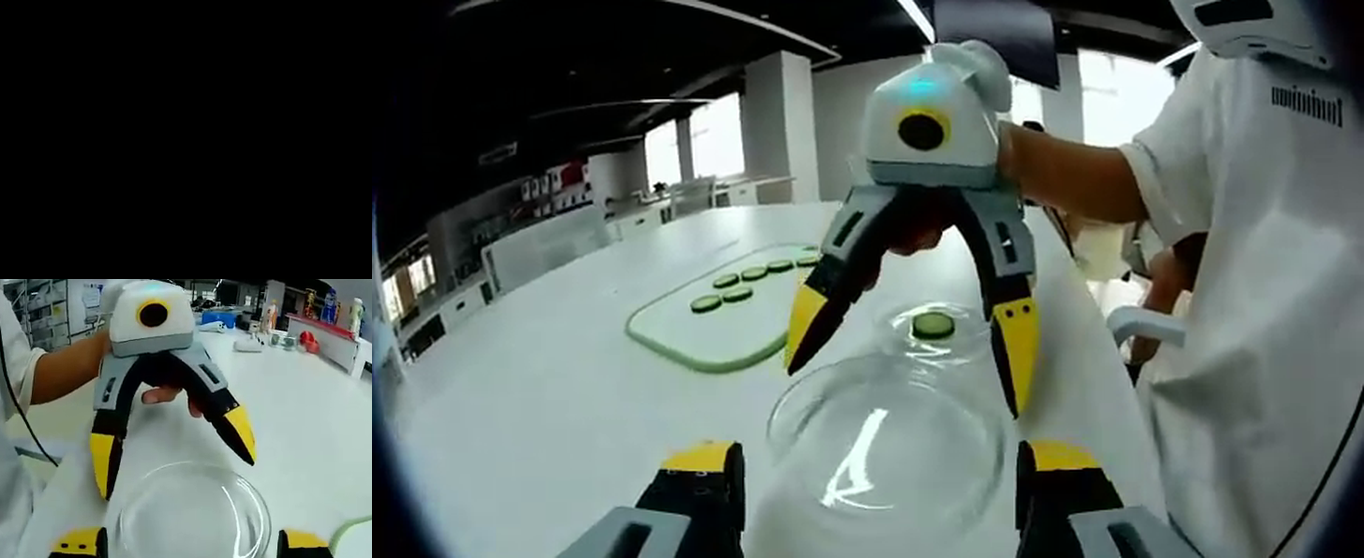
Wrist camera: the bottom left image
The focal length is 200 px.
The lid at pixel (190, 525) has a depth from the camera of 0.131 m.
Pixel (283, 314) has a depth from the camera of 5.475 m.
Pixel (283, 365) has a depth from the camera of 0.497 m.
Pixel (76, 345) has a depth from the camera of 0.246 m.
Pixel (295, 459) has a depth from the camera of 0.191 m.
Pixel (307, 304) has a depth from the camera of 0.895 m.
